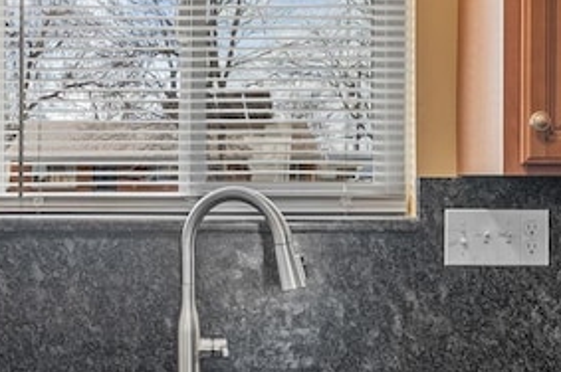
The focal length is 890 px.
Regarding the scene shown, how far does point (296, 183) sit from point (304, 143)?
0.08 meters

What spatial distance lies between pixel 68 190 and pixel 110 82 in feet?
0.80

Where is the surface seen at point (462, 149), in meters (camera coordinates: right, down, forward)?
(0.36, -0.07, 1.84)

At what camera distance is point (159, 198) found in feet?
6.00

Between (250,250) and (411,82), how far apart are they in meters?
0.49

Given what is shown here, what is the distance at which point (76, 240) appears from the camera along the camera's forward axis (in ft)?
5.80

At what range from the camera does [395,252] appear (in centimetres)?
183

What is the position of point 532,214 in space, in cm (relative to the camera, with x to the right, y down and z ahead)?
(50, 6, 185)

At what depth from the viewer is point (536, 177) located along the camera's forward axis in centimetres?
177

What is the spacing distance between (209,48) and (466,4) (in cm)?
52

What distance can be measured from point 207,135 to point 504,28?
24.6 inches

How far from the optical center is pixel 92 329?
1.77 metres

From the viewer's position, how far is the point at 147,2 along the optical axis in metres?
1.83

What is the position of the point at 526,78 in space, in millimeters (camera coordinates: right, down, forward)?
(417, -186, 1567)

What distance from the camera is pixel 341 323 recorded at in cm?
182

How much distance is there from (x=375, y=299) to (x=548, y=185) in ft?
1.37

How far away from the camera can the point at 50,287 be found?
1.76m

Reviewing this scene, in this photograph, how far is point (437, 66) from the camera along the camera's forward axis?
6.16 feet
